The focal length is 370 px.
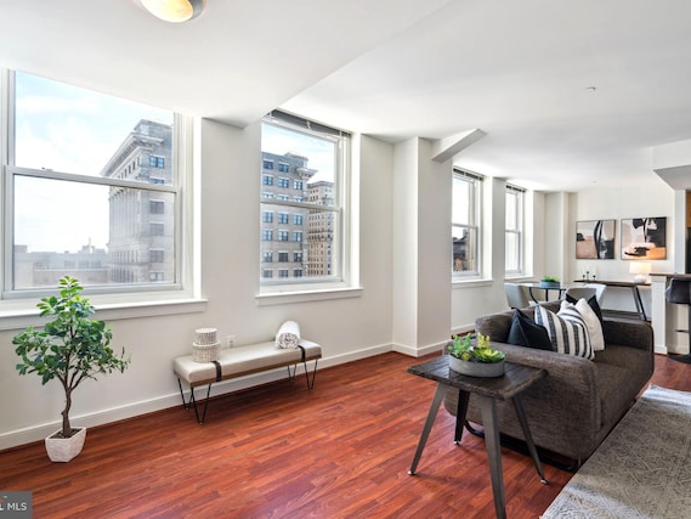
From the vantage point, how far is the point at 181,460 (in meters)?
2.19

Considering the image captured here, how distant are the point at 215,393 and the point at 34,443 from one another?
47.4 inches

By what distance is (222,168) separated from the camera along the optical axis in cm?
320

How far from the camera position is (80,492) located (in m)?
1.87

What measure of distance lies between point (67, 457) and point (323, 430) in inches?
61.6

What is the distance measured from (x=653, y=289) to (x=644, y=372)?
241 cm

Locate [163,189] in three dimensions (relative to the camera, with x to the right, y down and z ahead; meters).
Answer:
(-1.52, -0.59, 3.01)

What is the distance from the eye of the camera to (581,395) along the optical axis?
2.02m

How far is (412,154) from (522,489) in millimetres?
3523

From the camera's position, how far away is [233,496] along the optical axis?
1.87 metres

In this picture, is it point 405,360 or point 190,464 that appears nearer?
point 190,464

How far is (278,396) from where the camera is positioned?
3.17 m

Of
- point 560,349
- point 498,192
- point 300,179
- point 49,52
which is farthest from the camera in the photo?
point 498,192

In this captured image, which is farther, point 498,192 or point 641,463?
point 498,192

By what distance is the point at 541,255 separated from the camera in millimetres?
7823

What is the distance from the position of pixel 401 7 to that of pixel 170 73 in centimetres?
149

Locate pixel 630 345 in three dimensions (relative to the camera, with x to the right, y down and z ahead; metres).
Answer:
(2.38, 0.72, 3.13)

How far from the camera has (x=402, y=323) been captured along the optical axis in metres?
4.55

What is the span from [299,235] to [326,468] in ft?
7.70

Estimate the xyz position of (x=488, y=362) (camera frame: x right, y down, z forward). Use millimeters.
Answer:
(726, 524, 1881)

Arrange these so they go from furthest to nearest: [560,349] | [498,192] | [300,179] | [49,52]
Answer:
1. [498,192]
2. [300,179]
3. [560,349]
4. [49,52]

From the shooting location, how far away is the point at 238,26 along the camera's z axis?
73.7 inches
